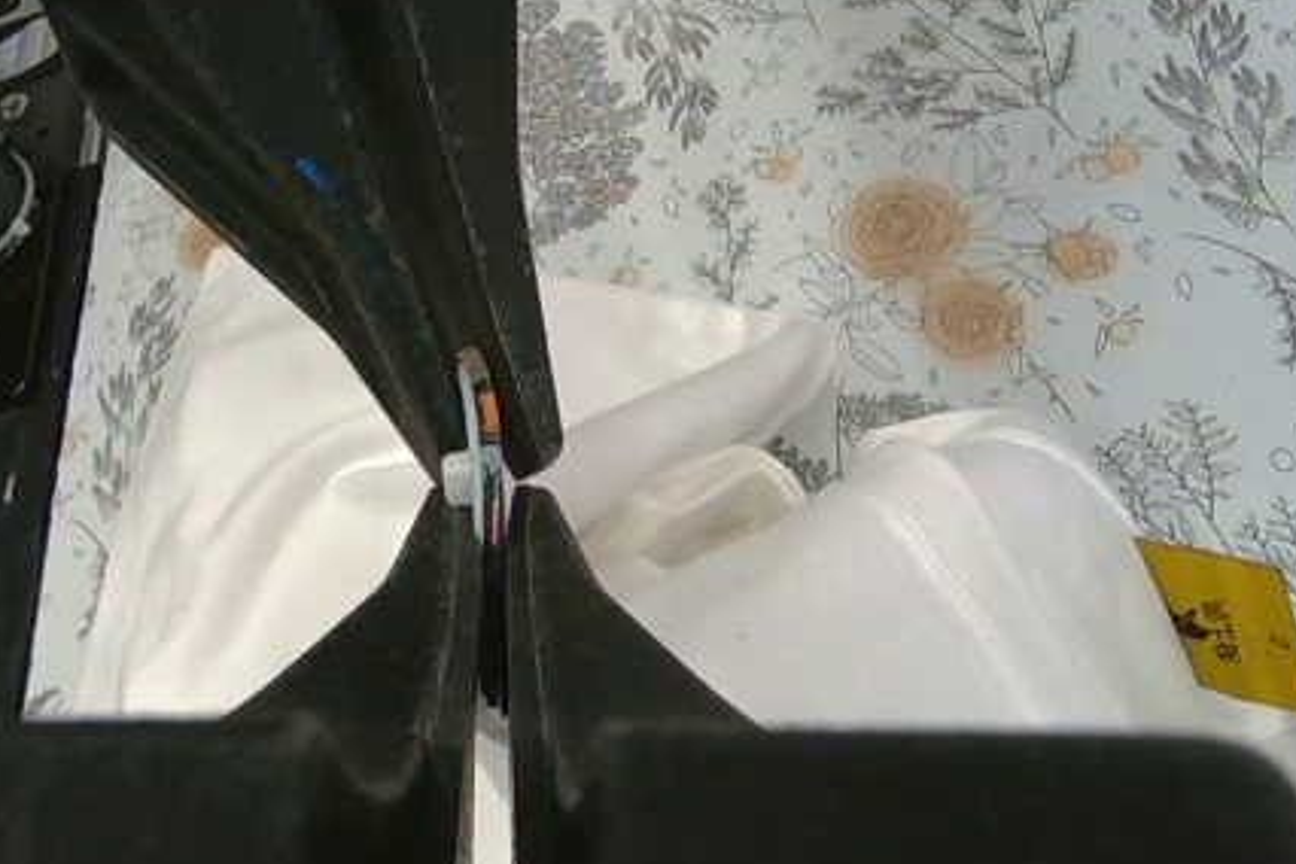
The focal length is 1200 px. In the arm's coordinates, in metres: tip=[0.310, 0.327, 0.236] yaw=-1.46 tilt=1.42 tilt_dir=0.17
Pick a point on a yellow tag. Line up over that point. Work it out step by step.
Yellow tag: pixel (1230, 609)
Going straight down, the gripper lands at: (501, 516)
Error right in the image ≈ 0.109 m
Error up in the image ≈ 0.024 m (measured parallel to the ground, though from here the point appears below the landing spot)
Image right, in the arm's axes = (cos(yaw), sin(yaw)) = (cos(-1.46), sin(-1.46)) = (0.111, -0.994)
Image up, in the arm's axes = (-sin(yaw), cos(yaw)) = (0.994, 0.111)
Move = error right · image right + error up · image up = 0.109 · (0.111, -0.994) + 0.024 · (0.994, 0.111) = (0.036, -0.106) m
Goal = tip + move = (0.310, 0.327) + (0.036, -0.106) = (0.346, 0.221) m
Distance to move = √(0.036² + (-0.106)²) = 0.112 m
Lined up before the move (within 0.02 m)? 0.112 ≥ 0.02, so no
